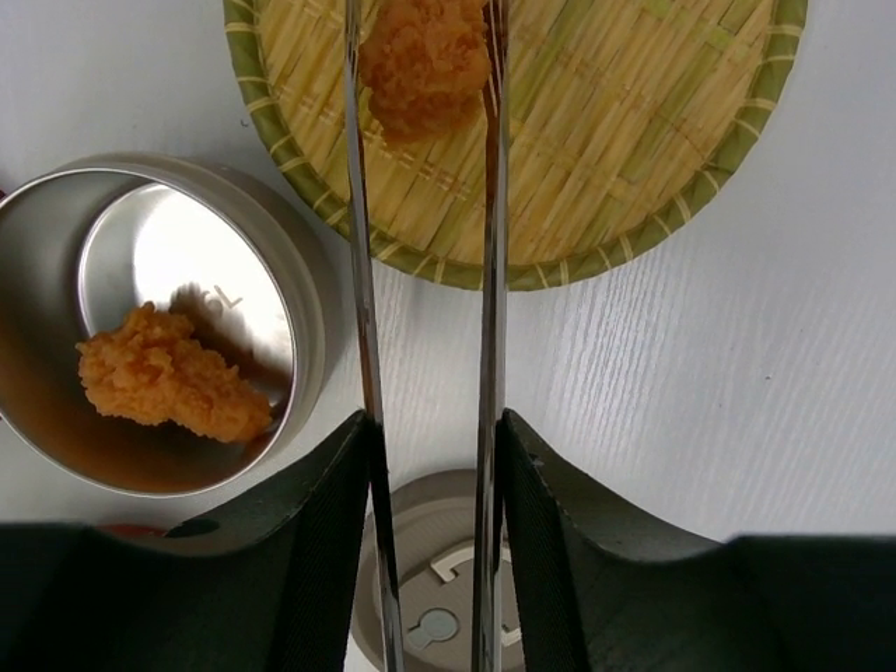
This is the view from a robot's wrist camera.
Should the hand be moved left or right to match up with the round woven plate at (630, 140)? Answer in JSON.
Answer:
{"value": "right"}
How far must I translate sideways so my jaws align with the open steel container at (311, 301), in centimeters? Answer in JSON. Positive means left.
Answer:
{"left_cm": 4.0}
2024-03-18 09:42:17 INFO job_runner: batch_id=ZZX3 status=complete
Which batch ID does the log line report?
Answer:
The log line reports batch ID ZZX3.
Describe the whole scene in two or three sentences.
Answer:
A gripper with two long metal fingers reaches over a pale table toward a round woven tray, with a piece of crispy orange fried food between its fingertips. To the left, an open metal container holds another similar piece. A round grey lid lies partly behind the gripper at the bottom.
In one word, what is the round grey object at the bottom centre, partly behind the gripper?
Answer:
Lid
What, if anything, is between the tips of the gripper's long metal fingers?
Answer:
A piece of orange, crispy-looking fried food is between the tips.
